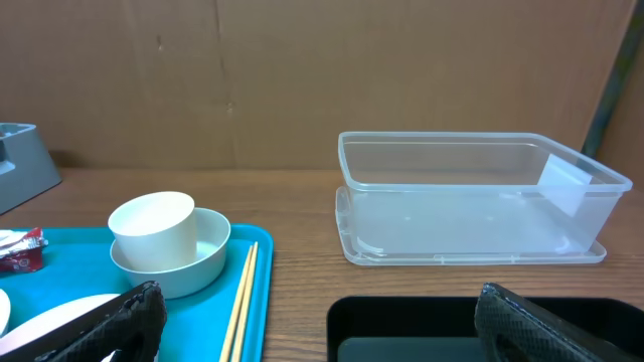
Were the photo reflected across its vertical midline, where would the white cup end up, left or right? Right
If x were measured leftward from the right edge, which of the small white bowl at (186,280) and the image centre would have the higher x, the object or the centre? The object
